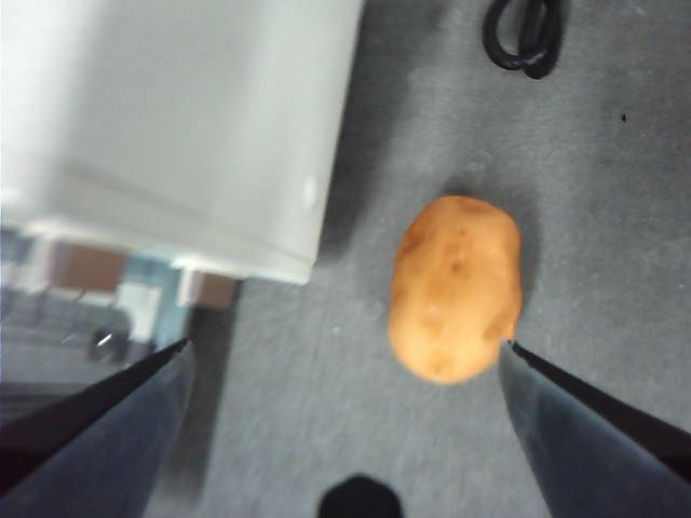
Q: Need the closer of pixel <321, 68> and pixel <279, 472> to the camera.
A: pixel <321, 68>
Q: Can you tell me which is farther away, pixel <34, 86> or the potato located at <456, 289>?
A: potato located at <456, 289>
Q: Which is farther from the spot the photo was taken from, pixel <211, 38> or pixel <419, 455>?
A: pixel <419, 455>
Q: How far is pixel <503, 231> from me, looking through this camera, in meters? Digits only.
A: 0.228
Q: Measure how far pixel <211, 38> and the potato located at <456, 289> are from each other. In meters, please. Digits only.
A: 0.144
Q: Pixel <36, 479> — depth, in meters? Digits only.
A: 0.071
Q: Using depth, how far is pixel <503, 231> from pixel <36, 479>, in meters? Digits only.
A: 0.200
